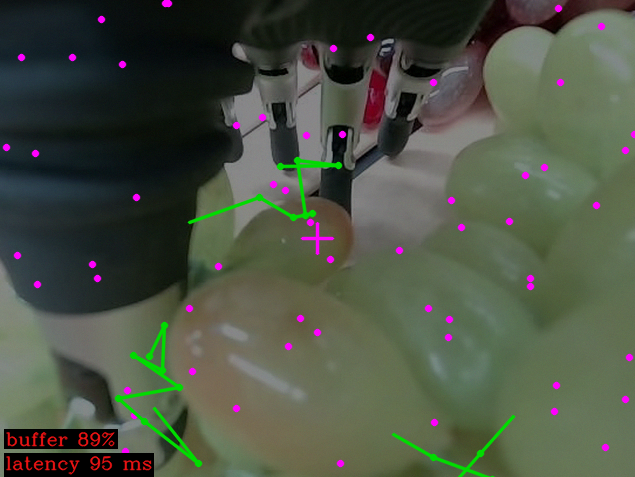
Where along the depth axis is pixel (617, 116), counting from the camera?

0.083 m

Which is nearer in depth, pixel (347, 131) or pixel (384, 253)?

pixel (384, 253)

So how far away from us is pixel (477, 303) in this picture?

0.065 m

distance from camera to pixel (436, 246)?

0.079 m

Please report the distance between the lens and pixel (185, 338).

0.060 m

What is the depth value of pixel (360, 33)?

0.076 m

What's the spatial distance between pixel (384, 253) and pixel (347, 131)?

0.075 m

